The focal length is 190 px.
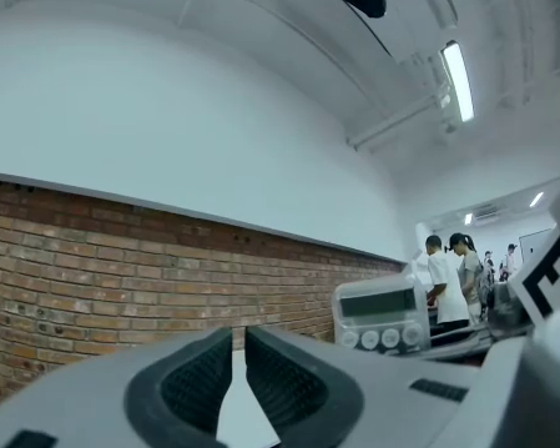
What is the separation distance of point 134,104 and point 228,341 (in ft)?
3.536

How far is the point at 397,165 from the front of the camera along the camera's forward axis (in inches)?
127.26

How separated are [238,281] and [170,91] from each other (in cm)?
111.9

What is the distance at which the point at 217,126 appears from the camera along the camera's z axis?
0.959m

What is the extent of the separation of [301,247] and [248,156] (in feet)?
2.357

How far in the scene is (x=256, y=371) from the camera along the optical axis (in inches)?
3.52

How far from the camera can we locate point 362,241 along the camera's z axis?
70.57 inches

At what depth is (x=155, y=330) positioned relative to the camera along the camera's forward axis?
61.4cm

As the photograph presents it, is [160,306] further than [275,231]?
No

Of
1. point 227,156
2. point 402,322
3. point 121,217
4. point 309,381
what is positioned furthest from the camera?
point 227,156

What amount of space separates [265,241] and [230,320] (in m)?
0.505

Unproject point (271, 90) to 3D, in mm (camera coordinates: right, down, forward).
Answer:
(-29, -1146, 1460)

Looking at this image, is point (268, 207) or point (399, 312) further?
point (268, 207)

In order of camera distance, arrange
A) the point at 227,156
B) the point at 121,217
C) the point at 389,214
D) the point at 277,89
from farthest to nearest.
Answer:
the point at 389,214 → the point at 277,89 → the point at 227,156 → the point at 121,217

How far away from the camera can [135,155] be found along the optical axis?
2.027 feet

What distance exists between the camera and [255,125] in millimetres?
1175

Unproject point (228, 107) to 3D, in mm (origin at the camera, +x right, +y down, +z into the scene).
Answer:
(-291, -738, 1061)

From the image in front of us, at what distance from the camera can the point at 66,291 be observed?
409 millimetres

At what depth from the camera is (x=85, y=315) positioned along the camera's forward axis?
0.437 meters

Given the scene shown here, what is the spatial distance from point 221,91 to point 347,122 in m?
1.908

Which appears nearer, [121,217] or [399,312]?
[399,312]

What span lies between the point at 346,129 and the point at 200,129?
210.1 centimetres

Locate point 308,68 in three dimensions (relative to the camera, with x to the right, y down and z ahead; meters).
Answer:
(0.360, -1.574, 1.666)
